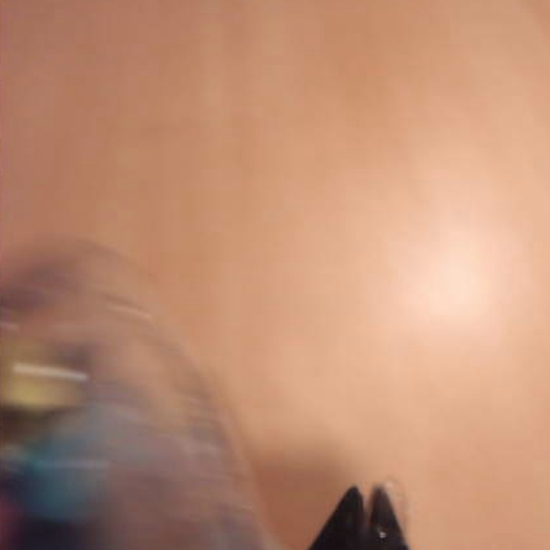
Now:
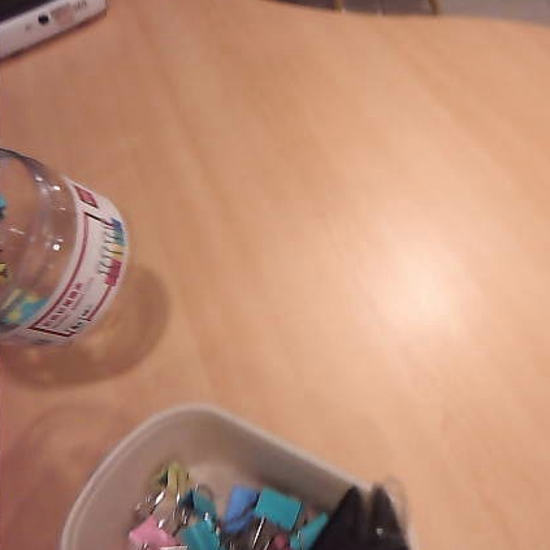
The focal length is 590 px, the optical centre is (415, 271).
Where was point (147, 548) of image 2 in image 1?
out of view
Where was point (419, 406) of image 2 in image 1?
[383, 421]
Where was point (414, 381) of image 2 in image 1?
[385, 382]
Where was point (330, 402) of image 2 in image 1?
[258, 385]
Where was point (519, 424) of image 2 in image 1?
[524, 484]
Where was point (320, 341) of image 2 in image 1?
[269, 294]
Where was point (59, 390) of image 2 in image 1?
out of view
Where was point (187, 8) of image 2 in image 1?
out of view
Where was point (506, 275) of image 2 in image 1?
[549, 262]
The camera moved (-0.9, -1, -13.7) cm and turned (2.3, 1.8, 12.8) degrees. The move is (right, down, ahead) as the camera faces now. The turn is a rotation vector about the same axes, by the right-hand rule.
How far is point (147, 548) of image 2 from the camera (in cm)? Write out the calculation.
Match in image 1: out of view, so can't triangulate
Estimated depth ≈ 34.4 cm
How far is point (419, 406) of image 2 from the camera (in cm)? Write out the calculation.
Match in image 1: (383, 421)
Lens distortion: small
Corrected for the turn = (383, 421) rotated by (-2.3, -1.8, -12.8) degrees = (401, 452)
Parallax in y = 452 − 406 = 46 px
Pixels from centre = 452 − 271 = 181 px
Depth = (focal length × move down − pixels from centre × move ahead) ÷ parallax = (590 × (-1) − 181 × (-13.7)) ÷ 46 = (-590 − (-2479.7)) ÷ 46 = 1889.7 ÷ 46 = 41.1 cm
